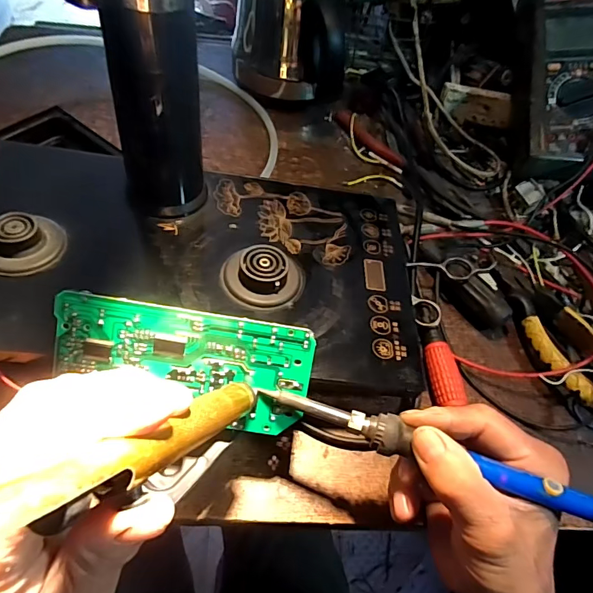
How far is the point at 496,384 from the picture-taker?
1.132 ft

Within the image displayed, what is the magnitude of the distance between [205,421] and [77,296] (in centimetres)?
12.5

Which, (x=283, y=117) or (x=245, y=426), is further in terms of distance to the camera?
(x=283, y=117)

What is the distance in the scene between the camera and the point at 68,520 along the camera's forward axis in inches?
4.26

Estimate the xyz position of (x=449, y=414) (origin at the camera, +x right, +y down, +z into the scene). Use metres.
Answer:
(0.085, 0.067, 0.237)

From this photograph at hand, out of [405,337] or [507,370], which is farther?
[507,370]

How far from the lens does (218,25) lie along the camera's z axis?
24.27 inches

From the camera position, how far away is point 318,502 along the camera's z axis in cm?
28.2

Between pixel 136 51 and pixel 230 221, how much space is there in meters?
0.130

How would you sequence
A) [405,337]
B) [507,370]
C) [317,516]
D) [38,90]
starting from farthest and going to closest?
[38,90], [507,370], [405,337], [317,516]

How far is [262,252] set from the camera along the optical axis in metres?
0.319

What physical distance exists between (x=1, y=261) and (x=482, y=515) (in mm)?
329

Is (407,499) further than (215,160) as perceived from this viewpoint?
No

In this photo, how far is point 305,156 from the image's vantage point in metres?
0.490

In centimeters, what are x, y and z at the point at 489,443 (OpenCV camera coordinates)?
(10.6, 8.1, 23.1)

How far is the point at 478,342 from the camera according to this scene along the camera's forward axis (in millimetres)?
367

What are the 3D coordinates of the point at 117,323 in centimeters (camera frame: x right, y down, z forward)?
(-10.4, 1.6, 25.3)

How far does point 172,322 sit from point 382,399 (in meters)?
0.170

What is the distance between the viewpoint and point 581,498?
0.212 meters

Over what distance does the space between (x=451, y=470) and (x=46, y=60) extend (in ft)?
1.943

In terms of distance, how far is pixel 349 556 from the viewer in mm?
957

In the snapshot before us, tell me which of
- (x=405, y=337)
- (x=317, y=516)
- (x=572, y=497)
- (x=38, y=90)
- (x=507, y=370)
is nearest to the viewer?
(x=572, y=497)

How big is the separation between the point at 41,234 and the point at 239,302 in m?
0.148
